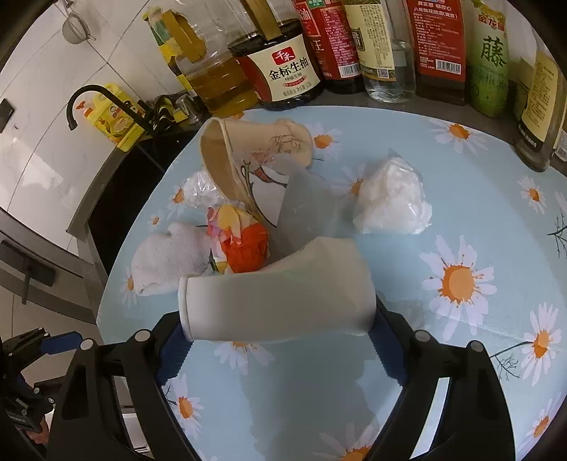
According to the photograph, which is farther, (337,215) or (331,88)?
(331,88)

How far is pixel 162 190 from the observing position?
0.950 feet

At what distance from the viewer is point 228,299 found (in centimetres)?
9.0

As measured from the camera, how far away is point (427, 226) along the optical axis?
0.425 feet

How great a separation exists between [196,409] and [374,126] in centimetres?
31.3

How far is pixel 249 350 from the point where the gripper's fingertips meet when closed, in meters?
0.054

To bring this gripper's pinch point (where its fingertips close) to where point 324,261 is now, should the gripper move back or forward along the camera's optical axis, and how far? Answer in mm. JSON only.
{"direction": "back", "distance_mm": 29}

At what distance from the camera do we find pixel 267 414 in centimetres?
11.4

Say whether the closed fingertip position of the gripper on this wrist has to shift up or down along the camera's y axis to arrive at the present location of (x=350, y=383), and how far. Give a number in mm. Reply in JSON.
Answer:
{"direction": "down", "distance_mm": 55}

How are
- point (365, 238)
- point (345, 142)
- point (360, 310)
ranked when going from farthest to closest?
point (345, 142) > point (365, 238) > point (360, 310)

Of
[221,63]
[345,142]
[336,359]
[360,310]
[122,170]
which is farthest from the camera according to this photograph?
[122,170]

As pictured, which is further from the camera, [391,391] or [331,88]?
[331,88]

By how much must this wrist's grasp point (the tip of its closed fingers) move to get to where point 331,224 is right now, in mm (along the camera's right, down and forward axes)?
(36, -44, 26)

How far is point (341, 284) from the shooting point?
0.095 meters

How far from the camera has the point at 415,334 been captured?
2.69 inches

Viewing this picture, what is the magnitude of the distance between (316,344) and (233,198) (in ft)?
0.376

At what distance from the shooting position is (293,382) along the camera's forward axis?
0.120m

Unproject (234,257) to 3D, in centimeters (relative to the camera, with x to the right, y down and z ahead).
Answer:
(-3.0, 1.4, 13.6)

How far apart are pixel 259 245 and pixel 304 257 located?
0.144ft

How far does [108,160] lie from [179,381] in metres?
0.731

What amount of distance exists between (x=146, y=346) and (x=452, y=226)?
18.9 centimetres

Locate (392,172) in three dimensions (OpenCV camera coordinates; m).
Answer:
(0.066, -0.037, 0.113)

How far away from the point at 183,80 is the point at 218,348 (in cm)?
44.0

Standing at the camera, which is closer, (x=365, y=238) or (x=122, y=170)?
(x=365, y=238)

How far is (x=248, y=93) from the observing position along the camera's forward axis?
0.929 feet

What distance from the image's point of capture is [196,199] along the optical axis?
0.188 metres

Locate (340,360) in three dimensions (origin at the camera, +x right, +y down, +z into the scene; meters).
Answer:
(0.037, 0.078, 0.117)
